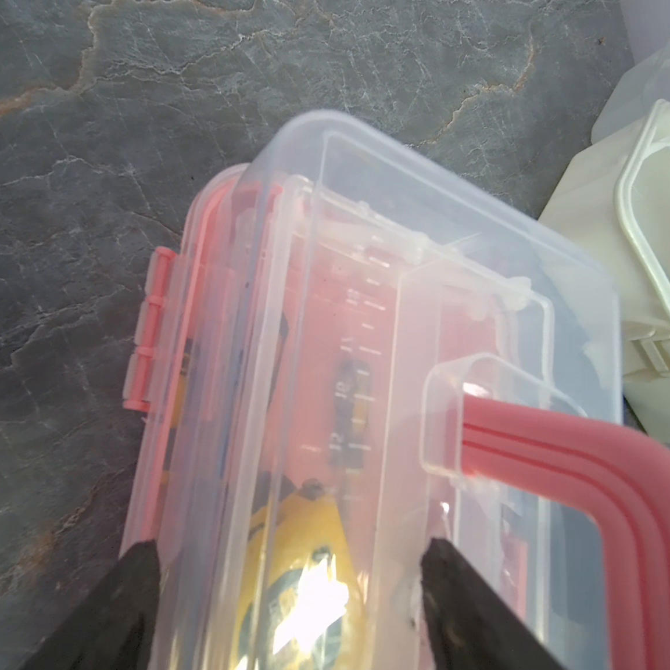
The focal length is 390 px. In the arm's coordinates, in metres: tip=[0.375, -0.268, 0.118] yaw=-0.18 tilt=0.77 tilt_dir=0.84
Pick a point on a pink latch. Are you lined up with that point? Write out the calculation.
Pink latch: pixel (135, 400)
Spot straight below the gripper: (181, 490)
Error right in the image ≈ -0.024 m
Error up in the image ≈ 0.039 m
Image right, in the arm's axes = (cos(yaw), sin(yaw)) = (cos(-0.18), sin(-0.18)) = (0.984, -0.179)
Image up, in the arm's axes = (-sin(yaw), cos(yaw)) = (0.179, 0.984)
Move = error right × image right + error up × image up = -0.024 × (0.984, -0.179) + 0.039 × (0.179, 0.984) = (-0.017, 0.043) m
Goal = tip + move = (0.375, -0.268) + (-0.017, 0.043) = (0.358, -0.225) m
Distance to move = √((-0.017)² + 0.043²) = 0.046 m
Lined up (within 0.02 m)? 0.046 ≥ 0.02, so no
